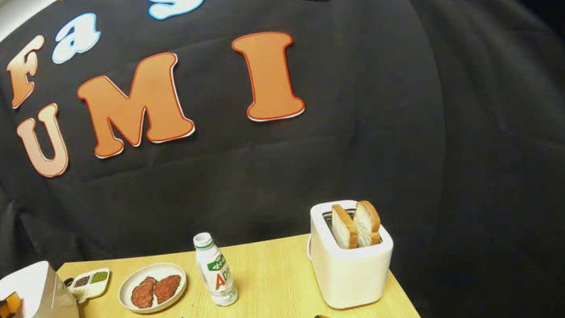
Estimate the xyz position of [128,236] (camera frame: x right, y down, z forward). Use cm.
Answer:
(-55.9, 30.2, 75.9)

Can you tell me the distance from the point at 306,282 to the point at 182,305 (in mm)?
302

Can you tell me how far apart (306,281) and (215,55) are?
707 millimetres

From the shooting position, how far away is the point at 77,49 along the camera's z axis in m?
0.581

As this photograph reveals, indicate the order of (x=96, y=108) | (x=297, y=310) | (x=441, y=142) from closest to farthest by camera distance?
(x=297, y=310)
(x=96, y=108)
(x=441, y=142)

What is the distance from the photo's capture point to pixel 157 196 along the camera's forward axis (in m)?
0.732

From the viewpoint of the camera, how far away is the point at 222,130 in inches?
27.68

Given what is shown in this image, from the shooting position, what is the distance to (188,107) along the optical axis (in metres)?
0.678

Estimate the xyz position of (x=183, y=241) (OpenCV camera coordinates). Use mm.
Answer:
(-339, 314, 777)

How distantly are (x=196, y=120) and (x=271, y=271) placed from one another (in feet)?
1.665

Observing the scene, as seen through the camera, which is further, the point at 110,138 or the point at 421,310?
the point at 421,310

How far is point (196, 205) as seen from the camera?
2.459 feet

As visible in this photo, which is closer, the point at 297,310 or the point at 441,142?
the point at 297,310

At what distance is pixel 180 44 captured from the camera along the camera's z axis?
631 millimetres

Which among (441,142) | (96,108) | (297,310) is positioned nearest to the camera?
(297,310)

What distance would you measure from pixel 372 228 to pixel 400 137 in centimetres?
45.1

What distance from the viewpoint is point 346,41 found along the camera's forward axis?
2.172 feet

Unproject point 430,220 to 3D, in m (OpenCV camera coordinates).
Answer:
(0.557, 0.220, 0.805)

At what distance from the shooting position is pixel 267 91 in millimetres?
686

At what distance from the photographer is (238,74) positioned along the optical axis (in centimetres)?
66.9

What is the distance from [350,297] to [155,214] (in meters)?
0.663

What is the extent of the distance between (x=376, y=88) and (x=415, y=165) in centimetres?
30.0

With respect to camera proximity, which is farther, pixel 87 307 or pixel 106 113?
pixel 106 113
